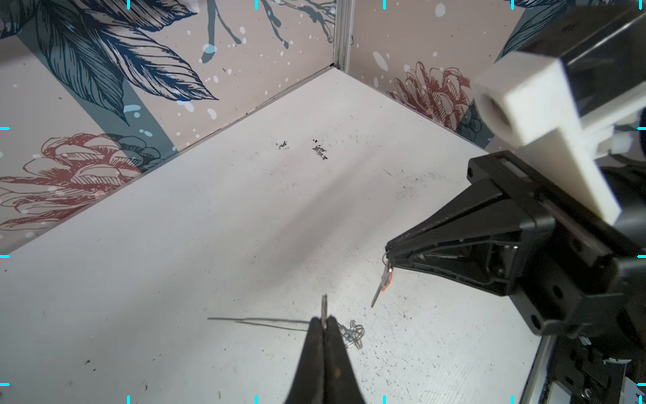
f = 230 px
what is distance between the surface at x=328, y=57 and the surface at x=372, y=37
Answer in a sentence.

The real-world distance between the surface at x=328, y=57 and the surface at x=372, y=37 is approximately 6.0 inches.

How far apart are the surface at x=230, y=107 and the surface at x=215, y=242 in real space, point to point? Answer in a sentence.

The direct distance between the surface at x=230, y=107 and the surface at x=215, y=242 works out to 13.9 inches.

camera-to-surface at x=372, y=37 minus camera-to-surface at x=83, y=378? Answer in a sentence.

The front-to-back separation from the surface at x=83, y=378 back to the surface at x=372, y=37 is 14.0 inches.

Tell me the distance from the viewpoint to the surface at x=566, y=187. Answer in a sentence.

From where the picture was taken, the surface at x=566, y=187 is about 4.8 inches away.

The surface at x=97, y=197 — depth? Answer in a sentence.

From the viewpoint of this photo, the surface at x=97, y=197 is 19.0 inches away.

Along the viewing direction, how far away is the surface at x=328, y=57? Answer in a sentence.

The camera's distance to the surface at x=328, y=57 comes out to 29.4 inches.

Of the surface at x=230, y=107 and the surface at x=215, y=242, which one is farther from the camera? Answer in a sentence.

Given the surface at x=215, y=242 and the surface at x=230, y=107, the farther one from the lens is the surface at x=230, y=107.

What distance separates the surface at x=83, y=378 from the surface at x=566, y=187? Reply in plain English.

Straight-line distance, the surface at x=83, y=378 to the surface at x=566, y=187: 21.3 inches.

